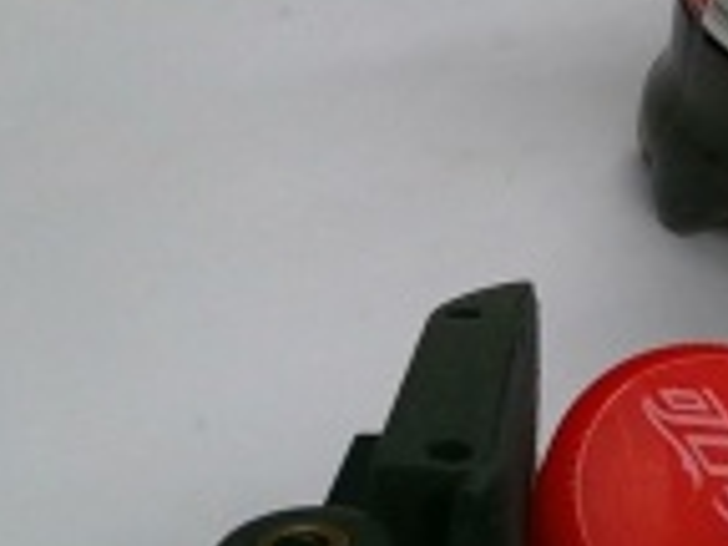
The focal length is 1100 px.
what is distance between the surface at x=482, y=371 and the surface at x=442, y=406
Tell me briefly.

Around 0.3in, point to point.

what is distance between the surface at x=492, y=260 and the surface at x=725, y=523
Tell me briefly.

Around 7.8in, point to point.

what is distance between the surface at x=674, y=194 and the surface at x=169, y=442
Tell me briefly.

Around 5.4in, point to point.

